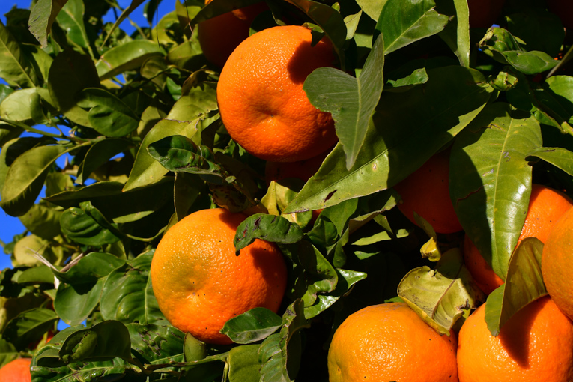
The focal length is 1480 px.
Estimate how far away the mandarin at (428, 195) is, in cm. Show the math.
Edge pixels: (435, 154), (448, 233)
Physical size ~ 4.0 cm
Apparent size = sqrt((448 - 435)**2 + (233 - 154)**2) = 80 px
Distance from the camera = focal length * physical size / apparent size = 1480 * 4.0 / 80 = 74.0 cm
